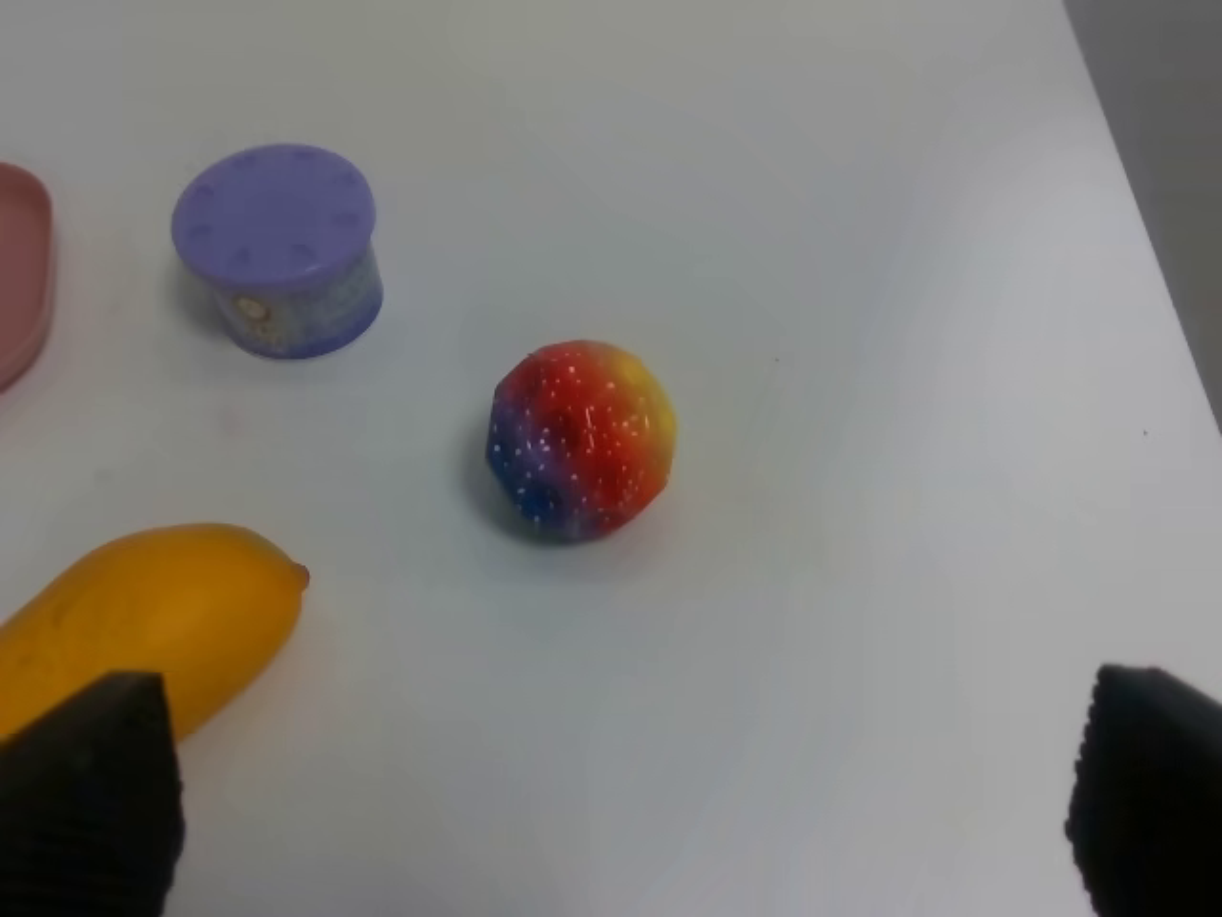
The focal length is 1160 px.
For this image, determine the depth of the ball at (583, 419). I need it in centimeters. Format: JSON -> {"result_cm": 38}
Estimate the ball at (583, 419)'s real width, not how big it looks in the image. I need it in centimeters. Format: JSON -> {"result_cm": 6}
